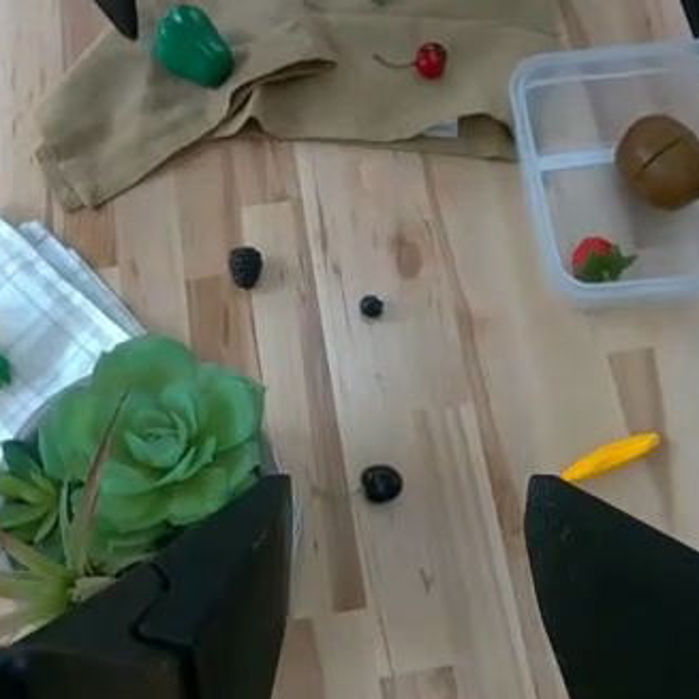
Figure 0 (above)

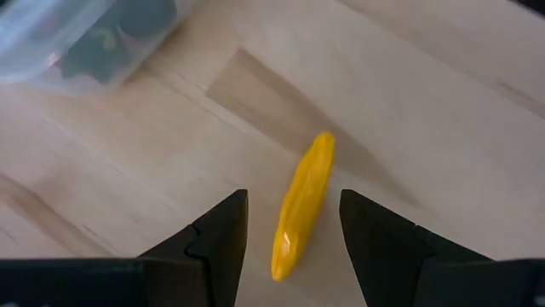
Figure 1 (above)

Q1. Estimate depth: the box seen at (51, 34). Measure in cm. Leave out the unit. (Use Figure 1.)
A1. 7.7

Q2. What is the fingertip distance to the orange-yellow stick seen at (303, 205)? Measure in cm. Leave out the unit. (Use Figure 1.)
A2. 0.8

